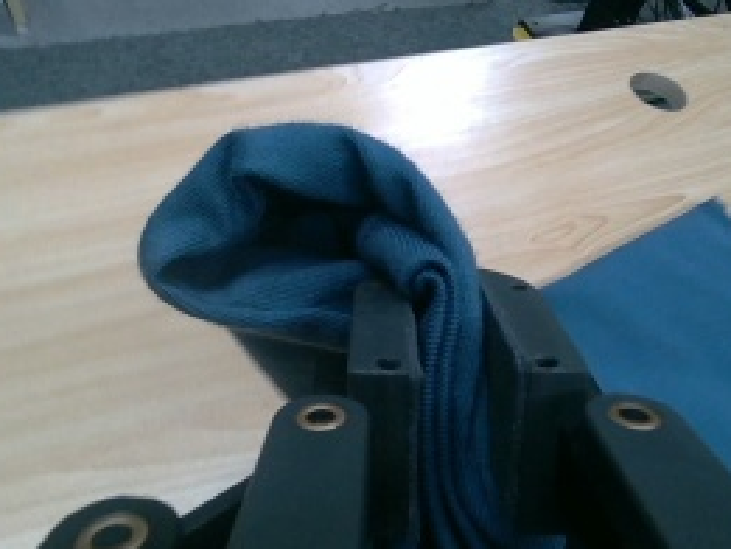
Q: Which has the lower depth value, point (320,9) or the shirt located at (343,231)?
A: shirt located at (343,231)
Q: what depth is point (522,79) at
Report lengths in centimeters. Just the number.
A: 47.6
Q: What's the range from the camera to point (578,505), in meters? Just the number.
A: 0.072
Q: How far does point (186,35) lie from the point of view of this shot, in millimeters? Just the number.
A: 1393
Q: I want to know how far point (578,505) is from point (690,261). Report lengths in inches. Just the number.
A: 14.2
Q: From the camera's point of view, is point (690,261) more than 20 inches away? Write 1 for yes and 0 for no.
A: 0
